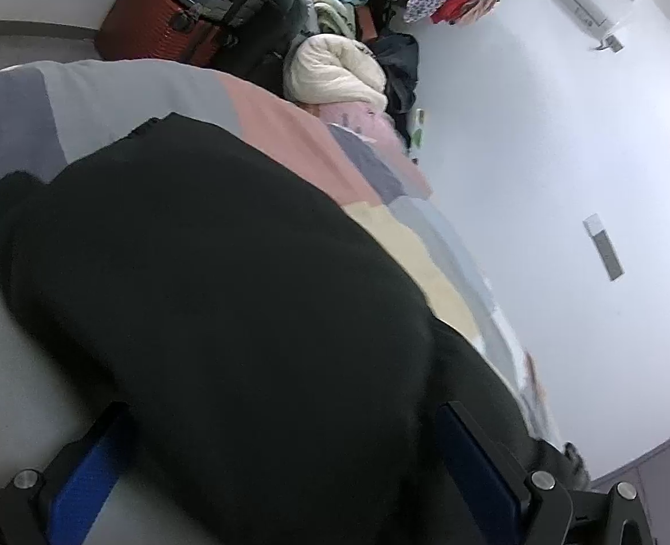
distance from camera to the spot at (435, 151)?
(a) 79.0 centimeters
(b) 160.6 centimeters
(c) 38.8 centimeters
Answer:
b
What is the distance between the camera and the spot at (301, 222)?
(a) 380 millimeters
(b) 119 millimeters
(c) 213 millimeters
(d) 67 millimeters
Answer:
b
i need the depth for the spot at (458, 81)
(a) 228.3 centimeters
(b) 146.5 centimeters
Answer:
b
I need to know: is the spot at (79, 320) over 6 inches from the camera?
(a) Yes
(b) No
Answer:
b
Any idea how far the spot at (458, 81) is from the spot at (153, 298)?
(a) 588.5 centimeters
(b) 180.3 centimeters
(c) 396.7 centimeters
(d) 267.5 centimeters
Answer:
b
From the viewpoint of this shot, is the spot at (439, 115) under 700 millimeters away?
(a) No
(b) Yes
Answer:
a
